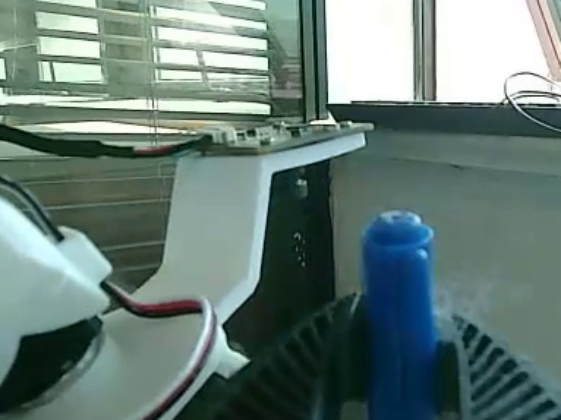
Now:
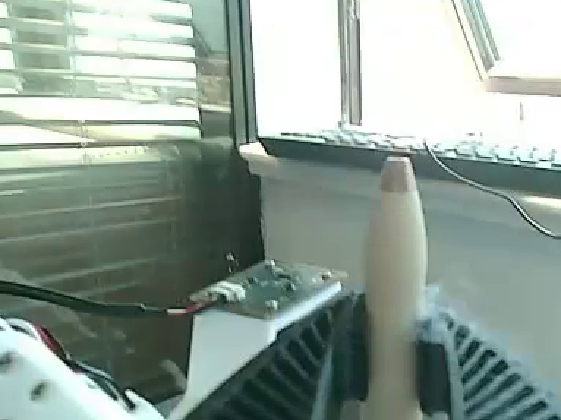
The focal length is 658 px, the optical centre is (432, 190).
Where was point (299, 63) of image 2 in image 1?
[372, 41]
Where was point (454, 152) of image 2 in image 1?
[538, 105]
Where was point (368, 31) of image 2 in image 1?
[443, 12]
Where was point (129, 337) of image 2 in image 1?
hidden
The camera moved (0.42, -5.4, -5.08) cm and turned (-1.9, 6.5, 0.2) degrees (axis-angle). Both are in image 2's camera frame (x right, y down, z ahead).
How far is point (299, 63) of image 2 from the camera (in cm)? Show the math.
Same point in image 1: (372, 41)
Lens distortion: small
Without the rotation = (372, 41) rotated by (1.9, -6.5, -0.2) degrees = (294, 15)
Parallax in y = 15 - 63 = -48 px
Pixels from centre = 15 - 190 = -175 px
Depth = (focal length × move down - pixels from centre × move ahead) / parallax = (658 × (-5.4) - (-175) × (-5.08)) / (-48) = (-3553.2 - 889) / (-48) = -4442.2 / (-48) = 92.5 cm
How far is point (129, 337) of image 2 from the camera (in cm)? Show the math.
Same point in image 1: hidden, so can't triangulate
Depth by eye ≈ 76.0 cm
